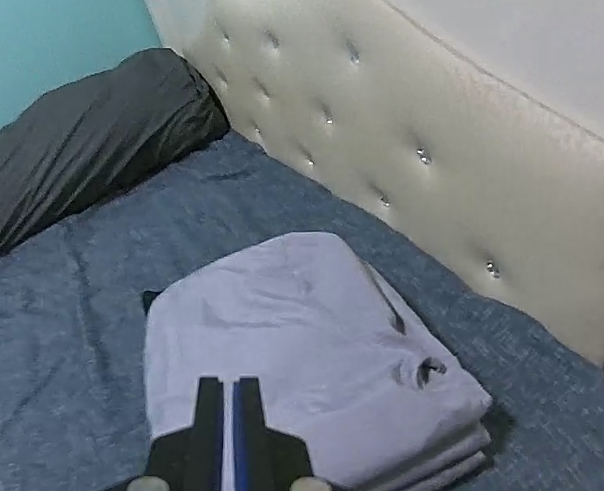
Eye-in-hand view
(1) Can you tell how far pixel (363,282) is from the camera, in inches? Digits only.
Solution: 17.6
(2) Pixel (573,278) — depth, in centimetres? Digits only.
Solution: 39.0
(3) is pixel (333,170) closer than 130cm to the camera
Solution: Yes.
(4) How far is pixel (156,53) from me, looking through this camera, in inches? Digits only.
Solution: 41.4
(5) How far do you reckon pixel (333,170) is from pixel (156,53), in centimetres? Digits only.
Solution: 58.8
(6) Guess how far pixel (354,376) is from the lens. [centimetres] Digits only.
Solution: 36.5
